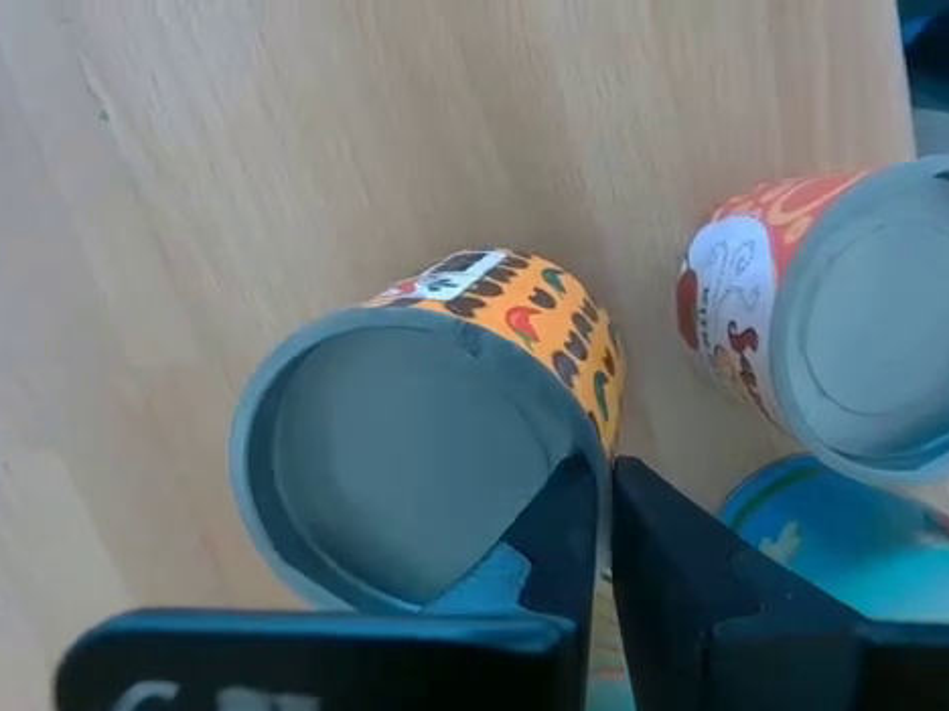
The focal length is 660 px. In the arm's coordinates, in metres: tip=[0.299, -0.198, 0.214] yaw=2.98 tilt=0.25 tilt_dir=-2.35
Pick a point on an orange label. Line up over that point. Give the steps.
Orange label: pixel (548, 325)
Going straight down, the gripper lands at: (492, 347)
Offset right in the image ≈ -0.007 m, ignoring height (the point only appears right of the landing spot because of the viewpoint)
Offset up in the image ≈ 0.026 m
Image right, in the arm's axes = (cos(yaw), sin(yaw)) = (cos(2.98), sin(2.98)) = (-0.987, 0.161)
Image up, in the arm's axes = (-sin(yaw), cos(yaw)) = (-0.161, -0.987)
Move = offset right × image right + offset up × image up = -0.007 × (-0.987, 0.161) + 0.026 × (-0.161, -0.987) = (0.003, -0.027) m
Goal = tip + move = (0.299, -0.198) + (0.003, -0.027) = (0.302, -0.225) m
Length of the move = √(0.003² + (-0.027)²) = 0.027 m
Lined up already (within 0.02 m)? 0.027 ≥ 0.02, so no
